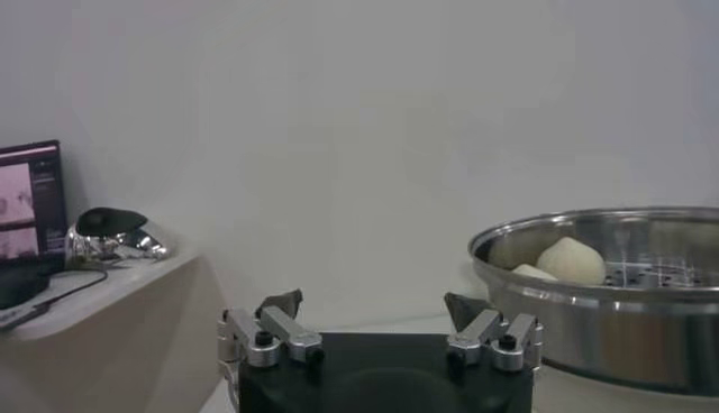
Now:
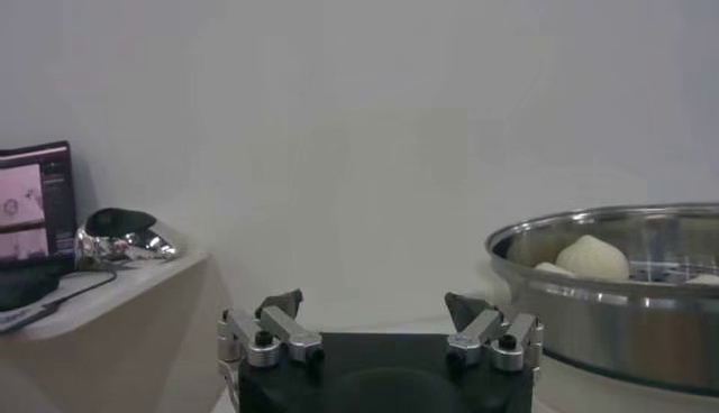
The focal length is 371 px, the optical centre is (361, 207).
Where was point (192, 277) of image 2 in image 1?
[184, 276]
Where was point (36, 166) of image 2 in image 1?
[25, 165]
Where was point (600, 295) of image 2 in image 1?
[574, 299]
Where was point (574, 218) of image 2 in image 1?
[554, 220]
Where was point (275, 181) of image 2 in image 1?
[266, 181]
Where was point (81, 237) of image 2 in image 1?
[72, 236]
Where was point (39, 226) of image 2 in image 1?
[29, 225]
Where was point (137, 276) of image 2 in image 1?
[128, 276]
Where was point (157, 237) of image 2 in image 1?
[148, 236]
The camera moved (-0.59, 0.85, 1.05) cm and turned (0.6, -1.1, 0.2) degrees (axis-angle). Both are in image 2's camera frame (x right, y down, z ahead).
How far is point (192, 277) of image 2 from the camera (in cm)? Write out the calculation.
Same point in image 1: (184, 276)
Lens distortion: small
Corrected for the turn = (184, 276) rotated by (-0.6, 1.1, -0.2) degrees = (193, 280)
Parallax in y = 280 − 277 = 3 px, too small to triangulate
Depth ≈ 75.6 cm
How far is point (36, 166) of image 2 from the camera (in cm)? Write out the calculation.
Same point in image 1: (25, 165)
Lens distortion: small
Corrected for the turn = (25, 165) rotated by (-0.6, 1.1, -0.2) degrees = (38, 171)
Parallax in y = 171 − 166 = 5 px, too small to triangulate
Depth ≈ 72.1 cm
